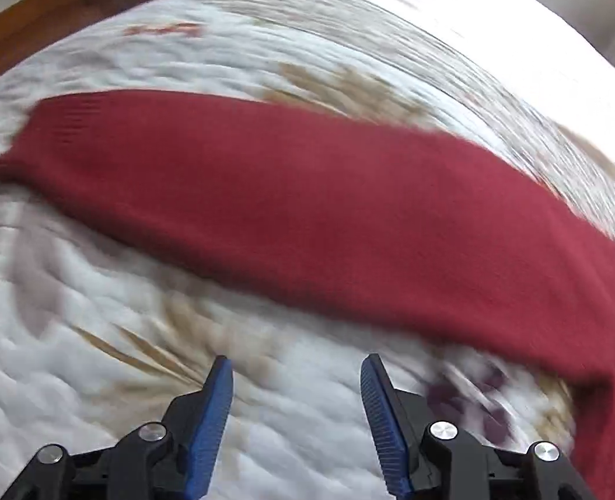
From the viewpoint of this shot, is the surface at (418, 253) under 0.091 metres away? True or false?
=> false
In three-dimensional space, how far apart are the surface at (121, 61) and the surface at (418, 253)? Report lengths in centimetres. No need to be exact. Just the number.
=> 25
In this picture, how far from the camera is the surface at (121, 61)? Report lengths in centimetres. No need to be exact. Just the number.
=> 22
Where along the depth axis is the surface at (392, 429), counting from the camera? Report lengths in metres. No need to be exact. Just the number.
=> 0.08
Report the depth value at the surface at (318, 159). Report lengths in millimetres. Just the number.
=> 207
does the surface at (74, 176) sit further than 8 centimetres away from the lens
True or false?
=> true
